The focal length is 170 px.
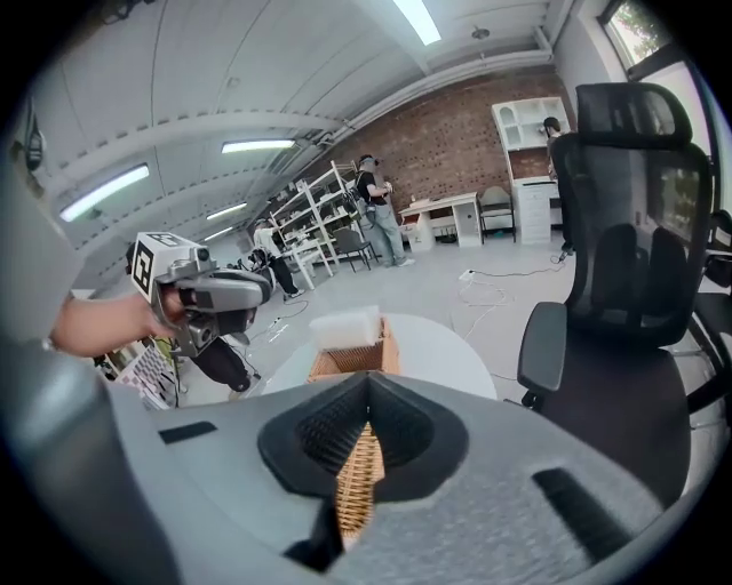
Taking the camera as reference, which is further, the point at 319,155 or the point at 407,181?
the point at 319,155

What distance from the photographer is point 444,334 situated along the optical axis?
0.342m

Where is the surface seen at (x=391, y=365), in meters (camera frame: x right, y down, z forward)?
(0.038, 0.124, 0.254)

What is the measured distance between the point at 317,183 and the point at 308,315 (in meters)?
2.746

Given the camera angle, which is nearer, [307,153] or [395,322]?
[395,322]

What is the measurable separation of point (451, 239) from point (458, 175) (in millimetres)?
1092

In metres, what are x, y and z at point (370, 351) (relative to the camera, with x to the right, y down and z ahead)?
(0.005, 0.113, 0.285)

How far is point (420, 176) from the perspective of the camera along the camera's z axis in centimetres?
268.0

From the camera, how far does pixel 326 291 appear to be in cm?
276.8

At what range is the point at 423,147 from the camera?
2367mm

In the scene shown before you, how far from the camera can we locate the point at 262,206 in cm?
517.5

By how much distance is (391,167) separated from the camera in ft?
9.331

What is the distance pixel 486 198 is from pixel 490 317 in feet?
6.940

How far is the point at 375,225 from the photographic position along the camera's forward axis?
2.483 metres

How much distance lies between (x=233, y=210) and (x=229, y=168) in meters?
2.534

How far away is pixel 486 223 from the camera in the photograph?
2.434 metres

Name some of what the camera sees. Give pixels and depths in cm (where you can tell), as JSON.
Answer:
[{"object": "white block", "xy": [350, 328], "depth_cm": 24.4}, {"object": "black office chair", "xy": [630, 251]}, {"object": "box", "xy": [357, 359], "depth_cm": 30.1}]

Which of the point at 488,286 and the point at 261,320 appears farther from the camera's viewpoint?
the point at 261,320
